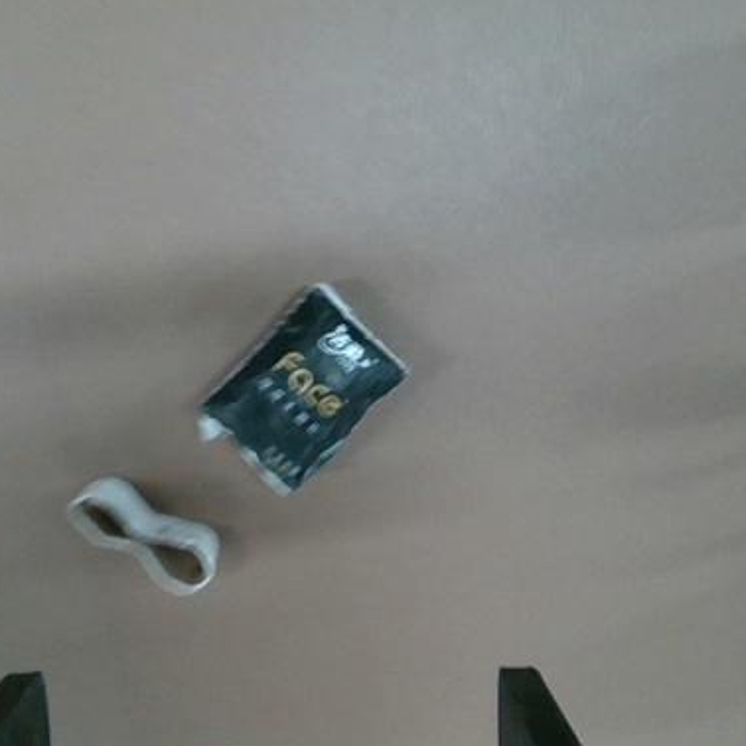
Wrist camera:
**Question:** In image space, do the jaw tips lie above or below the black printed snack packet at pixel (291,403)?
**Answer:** Below

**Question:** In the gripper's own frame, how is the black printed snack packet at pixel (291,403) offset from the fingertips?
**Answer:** 0.002 metres left / 0.041 metres up / 0.170 metres forward

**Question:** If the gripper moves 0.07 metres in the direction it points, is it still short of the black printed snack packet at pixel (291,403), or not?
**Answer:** Yes

